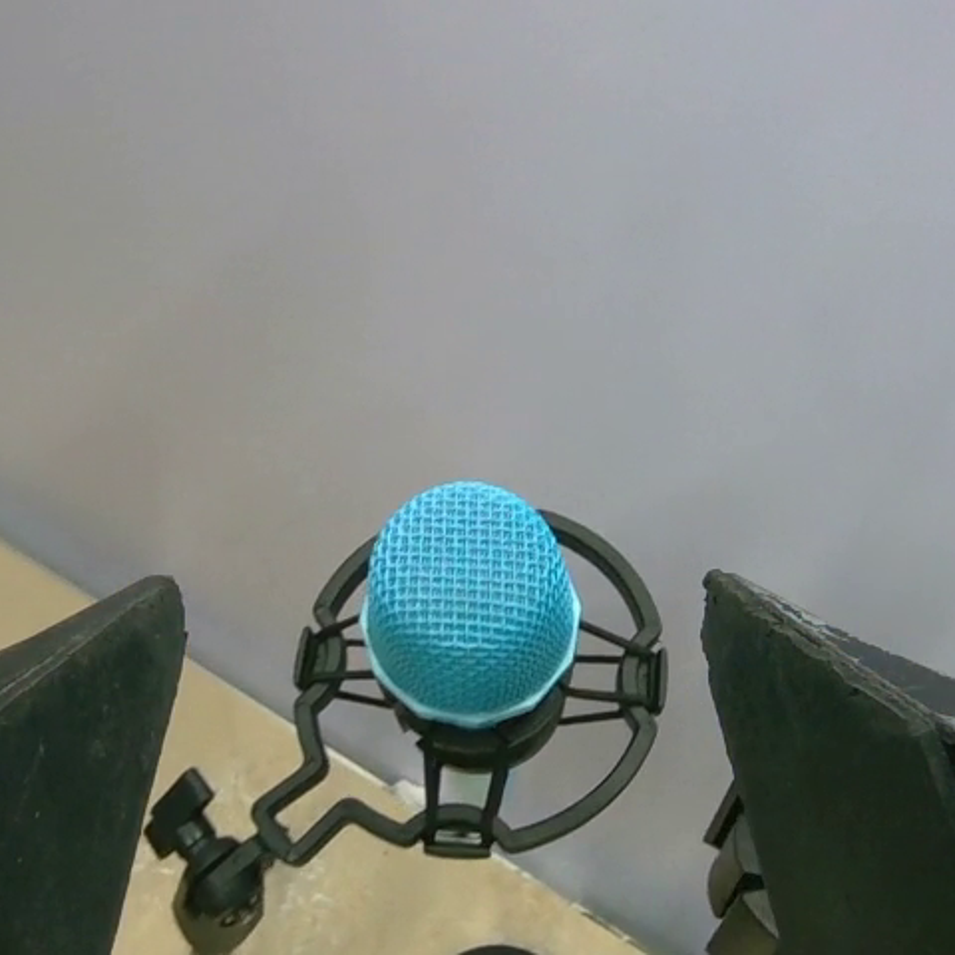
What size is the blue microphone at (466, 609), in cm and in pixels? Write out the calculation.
True size ≈ 5.1 cm
Opposite edges: (427, 490), (503, 718)
Size in pixels = √((503 - 427)² + (718 - 490)²) = 240 px
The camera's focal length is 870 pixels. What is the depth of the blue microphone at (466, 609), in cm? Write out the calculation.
Distance = focal length × true size / size in pixels = 870 × 5.1 / 240 = 18.5 cm
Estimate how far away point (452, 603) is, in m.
0.172
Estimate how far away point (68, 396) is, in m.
0.482
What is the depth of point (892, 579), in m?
0.328
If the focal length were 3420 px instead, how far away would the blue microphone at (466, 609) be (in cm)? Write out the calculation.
Distance = focal length × true size / size in pixels = 3420 × 5.1 / 240 = 72.7 cm
